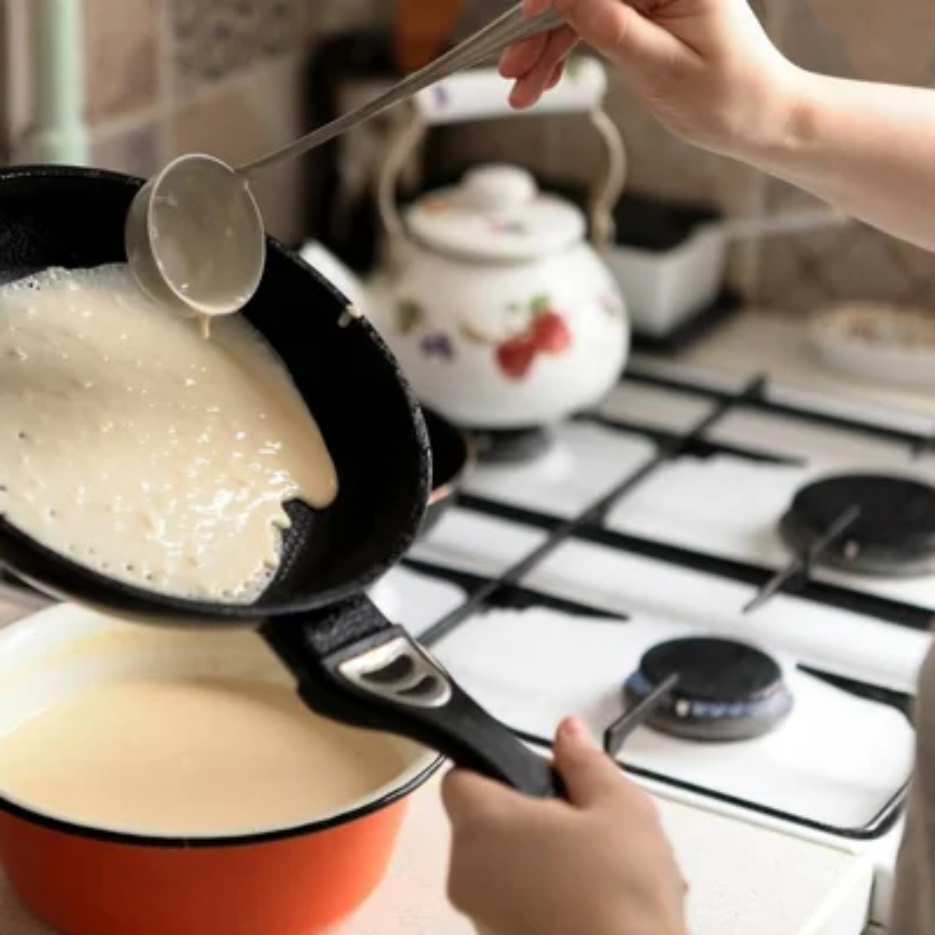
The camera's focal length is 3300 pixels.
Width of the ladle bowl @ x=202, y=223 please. Maybe 0.08 m.
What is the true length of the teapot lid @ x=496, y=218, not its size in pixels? Roughly 0.11 m at its longest.
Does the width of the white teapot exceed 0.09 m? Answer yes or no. Yes.
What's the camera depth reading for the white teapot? Looks like 1.98 m.
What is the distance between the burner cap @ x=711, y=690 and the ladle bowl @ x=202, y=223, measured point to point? ~0.37 m
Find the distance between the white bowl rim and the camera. It's roughly 1.45 m from the lens.
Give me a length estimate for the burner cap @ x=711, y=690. Roughly 0.08 m.
